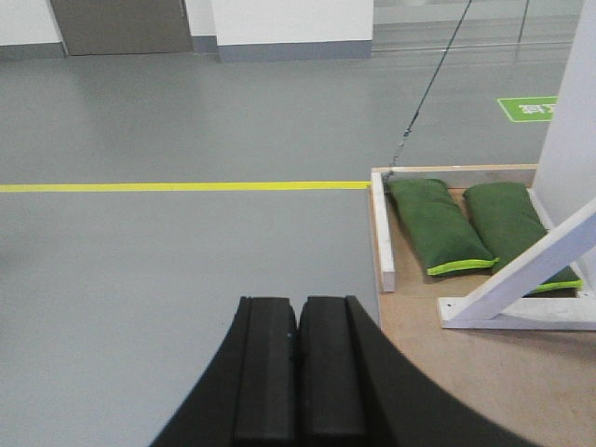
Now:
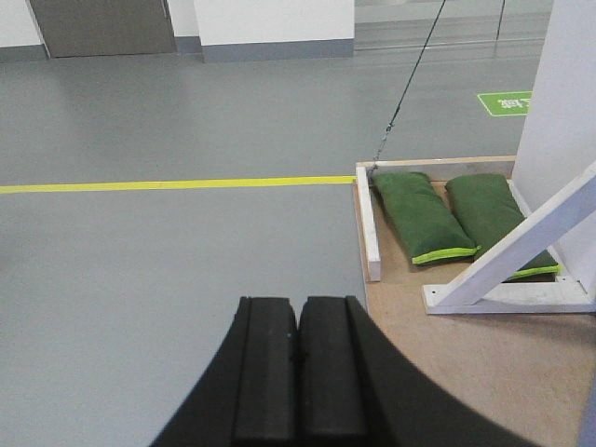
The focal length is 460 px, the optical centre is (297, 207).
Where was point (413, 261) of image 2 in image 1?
[429, 272]
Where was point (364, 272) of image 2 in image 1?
[377, 282]
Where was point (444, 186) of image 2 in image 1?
[462, 194]
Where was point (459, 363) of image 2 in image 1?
[475, 381]
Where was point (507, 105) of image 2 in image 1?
[529, 111]
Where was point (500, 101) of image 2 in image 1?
[521, 107]
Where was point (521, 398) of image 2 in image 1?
[539, 420]
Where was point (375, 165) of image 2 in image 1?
[391, 171]
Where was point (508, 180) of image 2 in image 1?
[529, 189]
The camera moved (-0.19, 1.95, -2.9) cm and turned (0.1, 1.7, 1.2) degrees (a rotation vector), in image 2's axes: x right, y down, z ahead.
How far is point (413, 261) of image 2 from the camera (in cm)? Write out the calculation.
In image 1: (429, 272)
Lens distortion: small
Corrected for the turn = (429, 272) rotated by (-0.1, -1.7, -1.2) degrees = (416, 270)
Shift in y = 270 - 261 = 9 px, too small to triangulate
Estimated depth ~ 131.8 cm
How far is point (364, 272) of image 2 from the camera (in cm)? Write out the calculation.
In image 1: (377, 282)
Lens distortion: small
Corrected for the turn = (377, 282) rotated by (-0.1, -1.7, -1.2) degrees = (365, 281)
Shift in y = 281 - 272 = 9 px, too small to triangulate
Estimated depth ~ 136.8 cm
